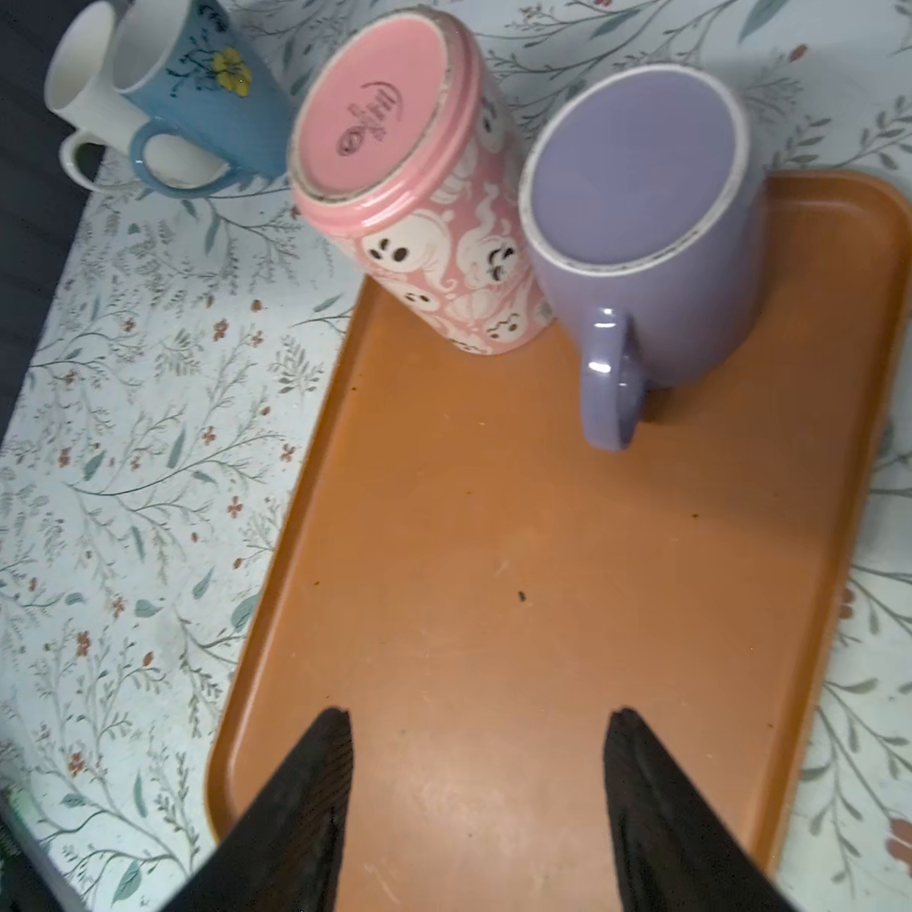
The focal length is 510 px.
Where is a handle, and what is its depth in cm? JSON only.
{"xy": [614, 381], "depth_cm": 17.9}
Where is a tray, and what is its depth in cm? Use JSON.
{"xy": [513, 581], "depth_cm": 24.5}
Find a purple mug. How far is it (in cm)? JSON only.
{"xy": [644, 175], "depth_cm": 16.5}
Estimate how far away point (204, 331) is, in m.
0.405
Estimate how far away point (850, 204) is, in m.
0.211
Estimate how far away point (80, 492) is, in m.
0.438
